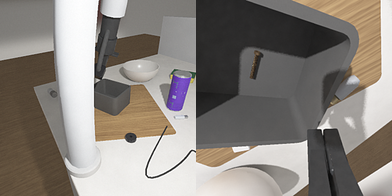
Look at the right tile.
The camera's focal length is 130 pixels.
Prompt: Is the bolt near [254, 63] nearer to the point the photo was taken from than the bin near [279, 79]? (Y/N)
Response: Y

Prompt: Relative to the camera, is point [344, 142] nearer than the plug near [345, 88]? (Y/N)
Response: N

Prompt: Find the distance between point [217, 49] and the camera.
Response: 13.0 cm

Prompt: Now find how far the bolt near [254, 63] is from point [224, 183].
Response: 18.4 cm

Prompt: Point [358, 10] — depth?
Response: 13.6 cm

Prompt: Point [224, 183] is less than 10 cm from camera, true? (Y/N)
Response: N

